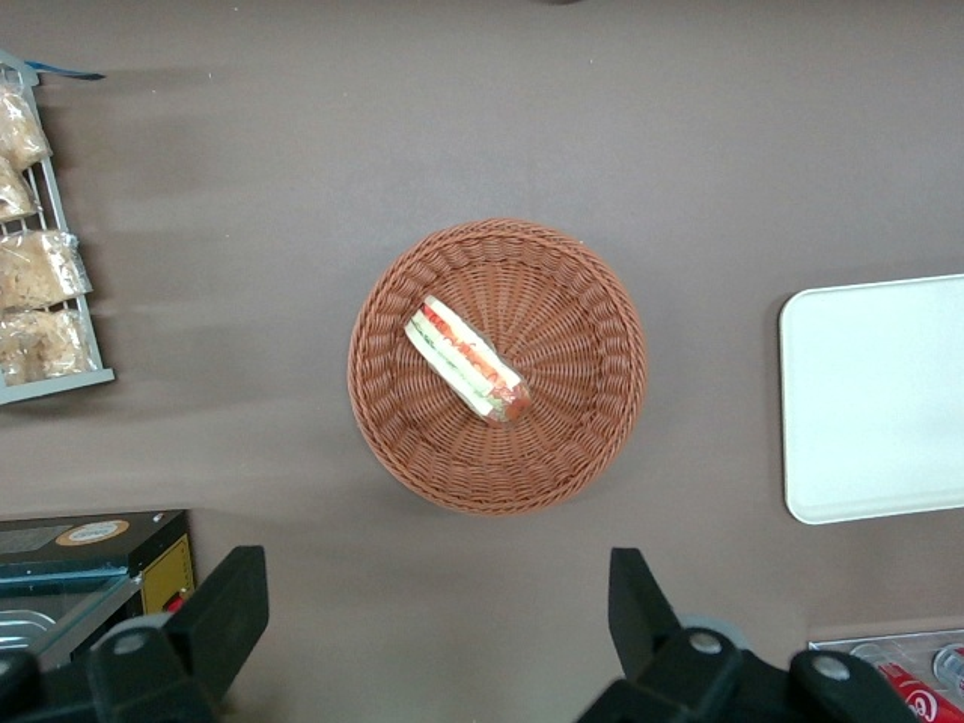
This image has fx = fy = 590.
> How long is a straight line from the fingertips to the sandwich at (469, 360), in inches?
Around 14.4 inches to the sandwich at (469, 360).
